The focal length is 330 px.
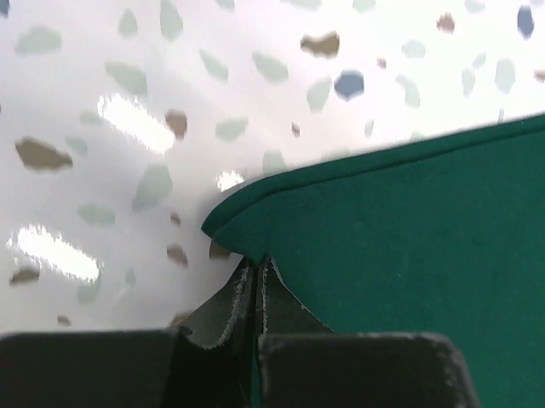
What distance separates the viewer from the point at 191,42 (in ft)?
0.439

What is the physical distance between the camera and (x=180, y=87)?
0.134 meters

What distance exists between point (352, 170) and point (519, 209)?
103mm

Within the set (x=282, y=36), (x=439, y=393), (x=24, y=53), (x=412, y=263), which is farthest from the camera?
(x=412, y=263)

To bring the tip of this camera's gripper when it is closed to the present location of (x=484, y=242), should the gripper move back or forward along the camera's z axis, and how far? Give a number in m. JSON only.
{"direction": "forward", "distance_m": 0.029}

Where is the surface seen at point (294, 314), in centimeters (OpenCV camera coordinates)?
(0.4, 2.7, 8.3)

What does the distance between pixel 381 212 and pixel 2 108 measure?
161mm

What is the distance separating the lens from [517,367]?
0.193 m

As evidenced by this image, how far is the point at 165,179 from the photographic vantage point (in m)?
0.136

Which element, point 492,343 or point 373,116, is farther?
point 492,343

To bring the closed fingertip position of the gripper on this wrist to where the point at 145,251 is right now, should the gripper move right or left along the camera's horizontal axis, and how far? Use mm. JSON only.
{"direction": "left", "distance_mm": 47}

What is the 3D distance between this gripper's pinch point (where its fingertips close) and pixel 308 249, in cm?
2.3

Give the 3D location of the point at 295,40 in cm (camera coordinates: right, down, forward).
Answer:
(0.7, -7.3, 14.5)

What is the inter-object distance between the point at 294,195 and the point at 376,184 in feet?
0.137

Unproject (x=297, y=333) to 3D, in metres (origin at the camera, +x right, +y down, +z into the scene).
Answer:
(0.004, 0.027, 0.071)

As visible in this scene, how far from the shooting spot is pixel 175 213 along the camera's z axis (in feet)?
0.455

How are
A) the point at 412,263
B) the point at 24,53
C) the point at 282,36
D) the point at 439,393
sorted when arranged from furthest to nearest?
the point at 412,263 > the point at 282,36 > the point at 24,53 > the point at 439,393

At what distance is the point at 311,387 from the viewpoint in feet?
0.099

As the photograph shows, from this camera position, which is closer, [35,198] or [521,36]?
[35,198]

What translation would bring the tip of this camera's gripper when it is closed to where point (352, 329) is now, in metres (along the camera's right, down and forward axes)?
(0.045, 0.036, 0.015)

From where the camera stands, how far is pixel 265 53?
142 millimetres

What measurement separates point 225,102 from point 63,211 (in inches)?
3.04

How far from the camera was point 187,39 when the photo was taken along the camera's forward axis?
133mm

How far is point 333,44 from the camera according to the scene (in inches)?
5.88

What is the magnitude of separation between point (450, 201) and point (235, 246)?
0.366ft

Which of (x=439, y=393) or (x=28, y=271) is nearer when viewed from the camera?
(x=439, y=393)

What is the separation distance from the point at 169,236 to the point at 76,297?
4.3 cm
